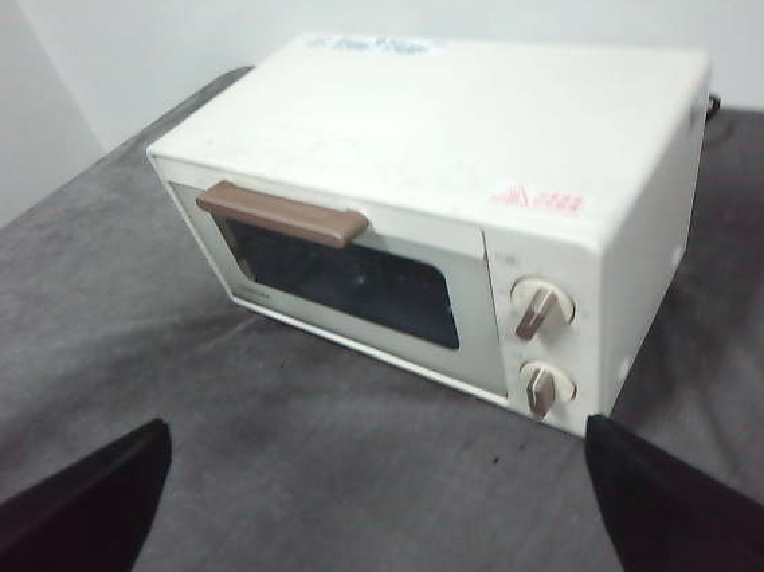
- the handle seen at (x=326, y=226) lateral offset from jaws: left by 3.2 centimetres
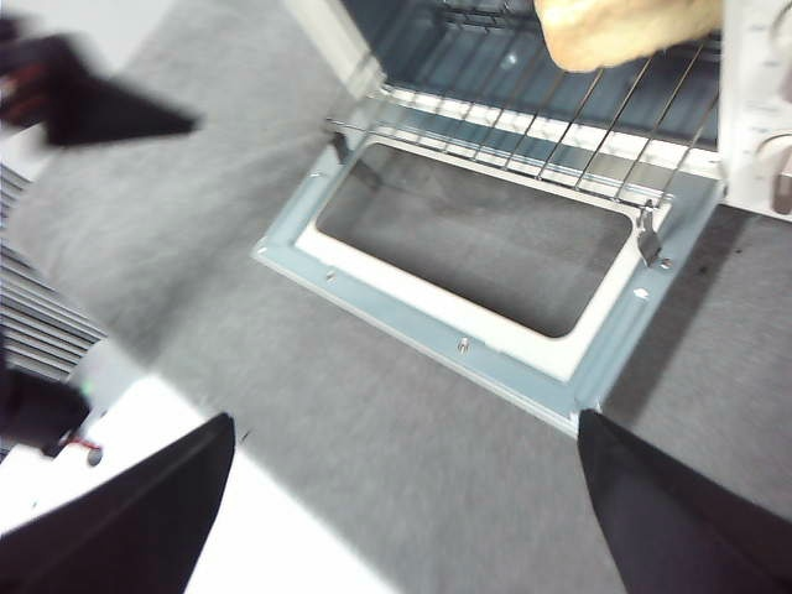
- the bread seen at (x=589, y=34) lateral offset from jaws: right by 9.2 centimetres
